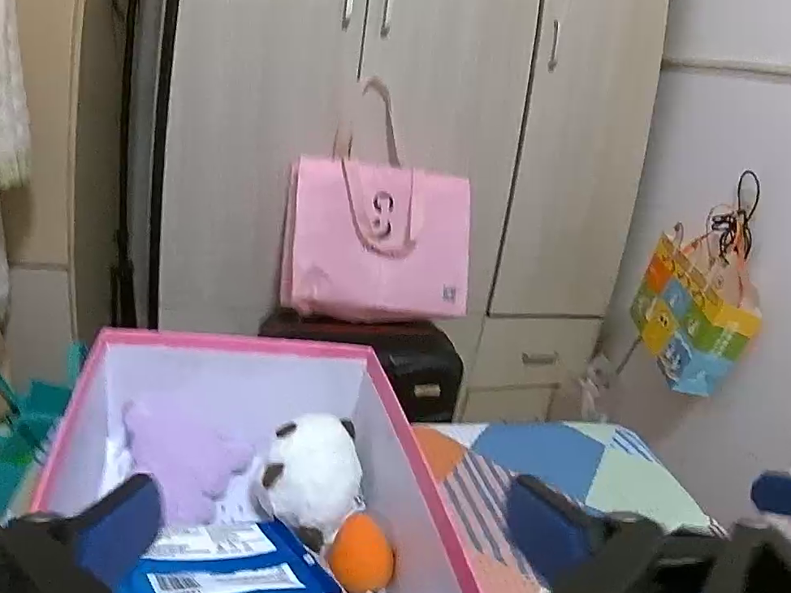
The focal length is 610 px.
Query: Toward the orange ball at pixel (361, 552): must the lilac plush at pixel (183, 453) shift left or right in the frame?
Result: right
Query: Which is true of the orange ball at pixel (361, 552) compared with the colourful bag at pixel (694, 320): it is farther from the camera, or it is closer to the camera?
Result: closer
Query: which way does the lilac plush at pixel (183, 453) need to move to get to the white plush at pixel (317, 470)? left or right?
Result: right
Query: Toward which side of the frame must the blue wipes pack at pixel (223, 575) be moved to get to the patchwork bed cover at pixel (581, 461)? Say left or right.
Result: right
Query: Would a finger opening of 1.6 centimetres be too small for the orange ball at pixel (361, 552)? Write 1 for yes and 0 for no.
Result: 1
Query: Imagine someone sliding the pink box at pixel (392, 470) over to the lilac plush at pixel (183, 453). Right or left, in the image?
Result: left
Query: Please say which way the colourful bag at pixel (694, 320) must be moved horizontally for it to be centred in this photo.
Result: left
Query: In this photo, would you say the lilac plush at pixel (183, 453) is down or up from the blue wipes pack at pixel (223, 575)?
Result: up
